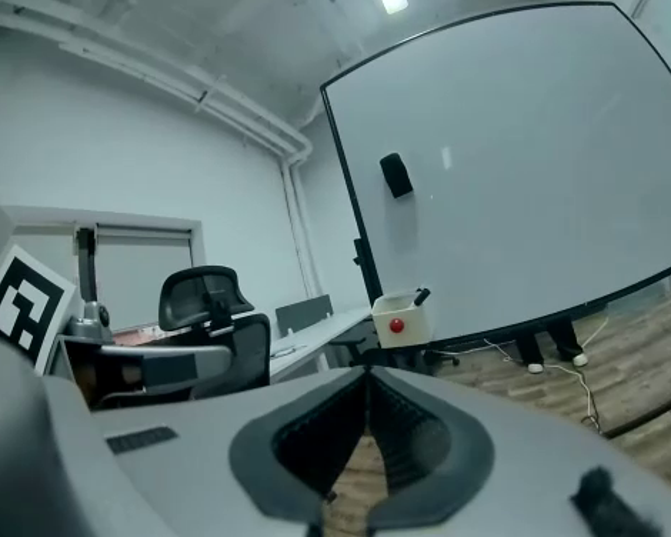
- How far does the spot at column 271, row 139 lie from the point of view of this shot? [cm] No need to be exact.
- Around 220 centimetres.
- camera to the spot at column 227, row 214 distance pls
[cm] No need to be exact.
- Roughly 182 centimetres.
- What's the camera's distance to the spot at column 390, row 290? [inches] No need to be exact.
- Approximately 21 inches.
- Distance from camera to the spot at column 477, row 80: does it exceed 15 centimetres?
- yes
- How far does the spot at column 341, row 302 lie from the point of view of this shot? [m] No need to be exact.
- The spot at column 341, row 302 sits about 2.61 metres away.
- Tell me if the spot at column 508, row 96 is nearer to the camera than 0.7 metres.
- yes
